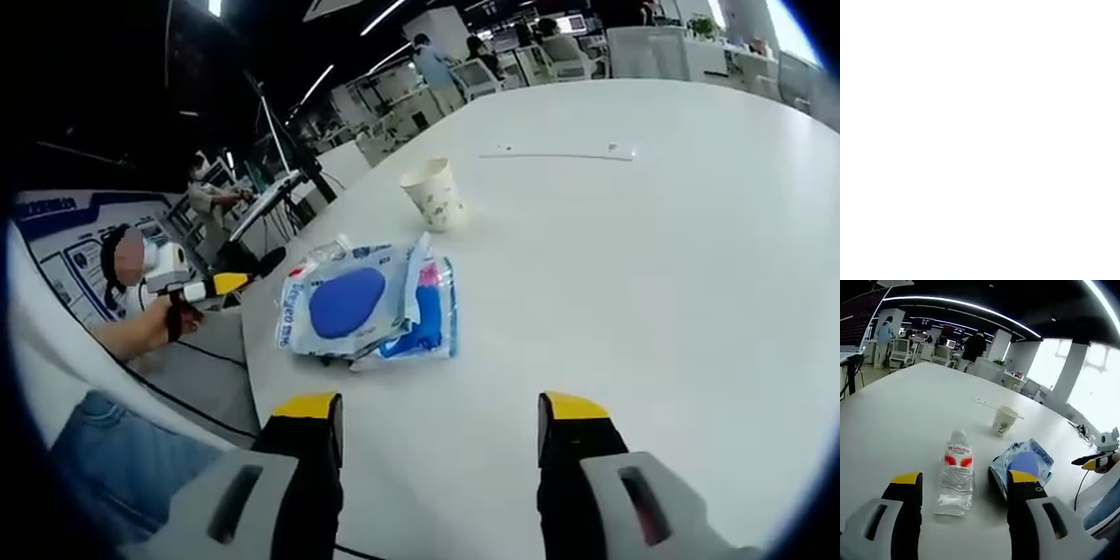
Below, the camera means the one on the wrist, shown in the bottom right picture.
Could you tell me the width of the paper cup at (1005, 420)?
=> 5.9cm
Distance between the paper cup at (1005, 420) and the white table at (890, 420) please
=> 31.6cm
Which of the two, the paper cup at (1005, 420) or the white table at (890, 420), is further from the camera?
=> The paper cup
